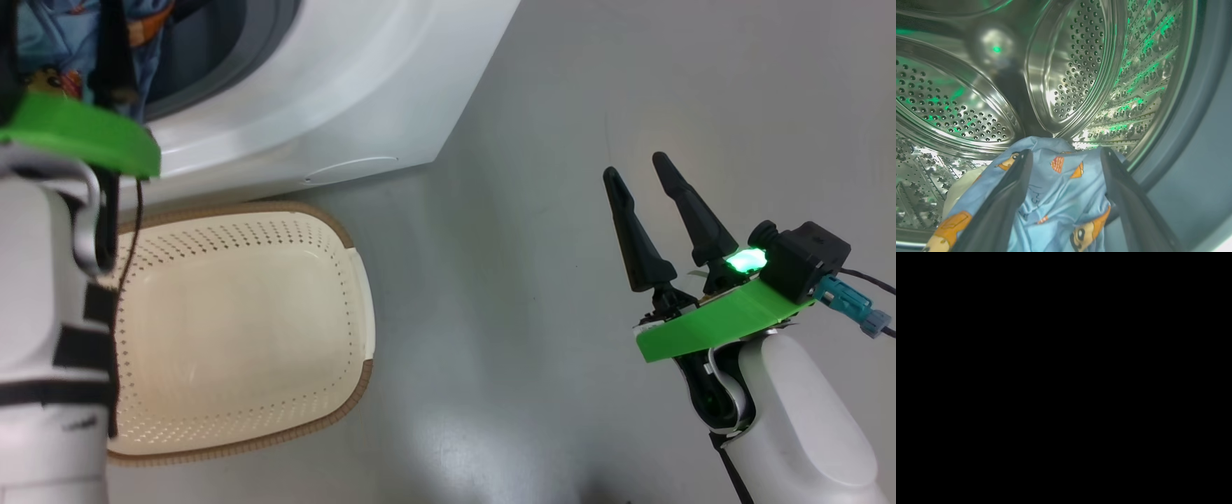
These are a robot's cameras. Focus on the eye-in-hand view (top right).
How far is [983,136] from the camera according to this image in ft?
1.336

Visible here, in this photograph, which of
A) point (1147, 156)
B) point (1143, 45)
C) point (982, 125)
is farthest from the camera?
point (982, 125)

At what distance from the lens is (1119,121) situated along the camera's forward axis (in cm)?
34.6

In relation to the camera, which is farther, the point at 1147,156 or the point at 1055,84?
the point at 1055,84

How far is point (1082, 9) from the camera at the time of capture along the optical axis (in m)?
0.319

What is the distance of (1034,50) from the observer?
0.333m

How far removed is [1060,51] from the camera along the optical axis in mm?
355

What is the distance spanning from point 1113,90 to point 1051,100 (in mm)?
141

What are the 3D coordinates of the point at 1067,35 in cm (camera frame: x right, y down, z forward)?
(0.7, -18.3, 34.0)

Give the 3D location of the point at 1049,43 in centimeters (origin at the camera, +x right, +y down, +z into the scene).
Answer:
(-2.8, -16.3, 33.7)

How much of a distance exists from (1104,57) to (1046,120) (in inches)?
7.71

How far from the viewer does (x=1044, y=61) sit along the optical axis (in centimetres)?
35.1

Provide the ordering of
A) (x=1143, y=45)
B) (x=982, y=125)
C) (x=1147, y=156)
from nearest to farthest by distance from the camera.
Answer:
(x=1147, y=156)
(x=1143, y=45)
(x=982, y=125)

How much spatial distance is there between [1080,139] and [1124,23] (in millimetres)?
260

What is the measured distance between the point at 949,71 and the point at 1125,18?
0.350 metres

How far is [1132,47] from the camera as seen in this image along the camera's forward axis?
1.031 ft

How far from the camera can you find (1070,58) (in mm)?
367

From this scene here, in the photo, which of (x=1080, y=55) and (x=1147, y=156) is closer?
(x=1147, y=156)

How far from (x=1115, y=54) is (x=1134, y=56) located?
0.166 ft

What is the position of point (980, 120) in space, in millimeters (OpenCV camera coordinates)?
(-187, -12, 392)

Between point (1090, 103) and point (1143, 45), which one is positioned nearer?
point (1143, 45)

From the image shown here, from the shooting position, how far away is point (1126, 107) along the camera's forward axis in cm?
33.5

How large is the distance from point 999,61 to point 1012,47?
3.7 centimetres
